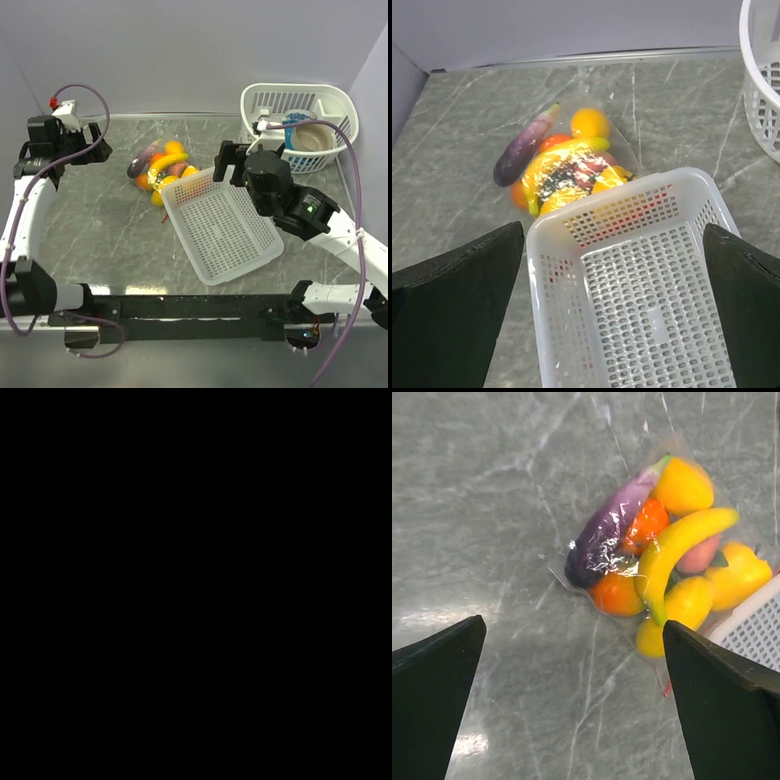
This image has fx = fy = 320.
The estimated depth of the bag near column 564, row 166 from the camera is 0.493 metres.
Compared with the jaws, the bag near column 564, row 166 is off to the left.
